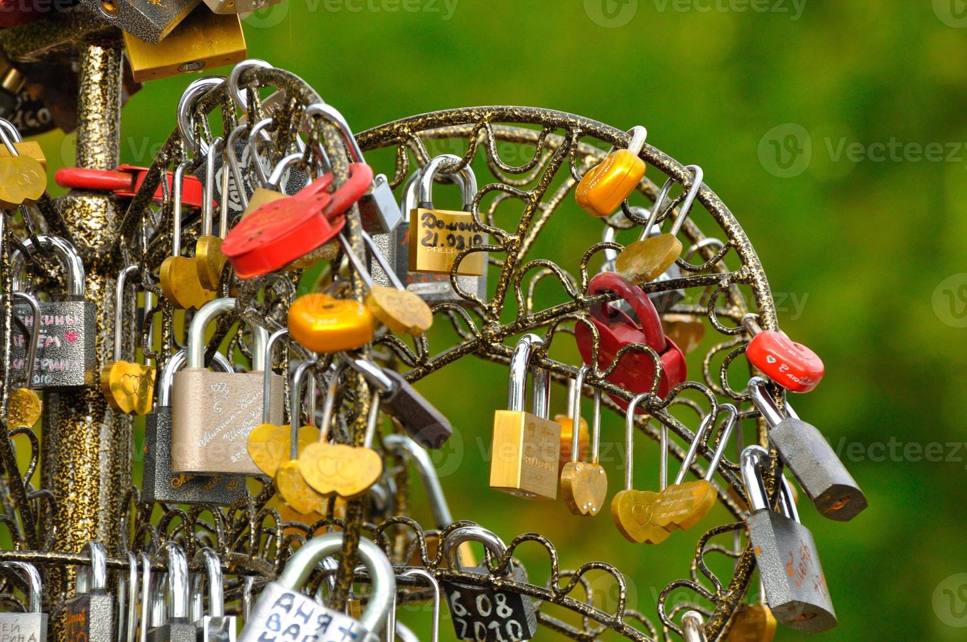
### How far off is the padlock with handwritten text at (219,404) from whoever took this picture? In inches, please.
34.0 inches

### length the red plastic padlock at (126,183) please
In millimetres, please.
83 millimetres

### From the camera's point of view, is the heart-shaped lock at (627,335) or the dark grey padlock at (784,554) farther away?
the heart-shaped lock

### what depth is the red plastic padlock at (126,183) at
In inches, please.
39.5 inches

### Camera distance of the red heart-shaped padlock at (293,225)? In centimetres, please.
70.0 centimetres

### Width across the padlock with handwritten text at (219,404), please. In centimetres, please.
5.3 centimetres

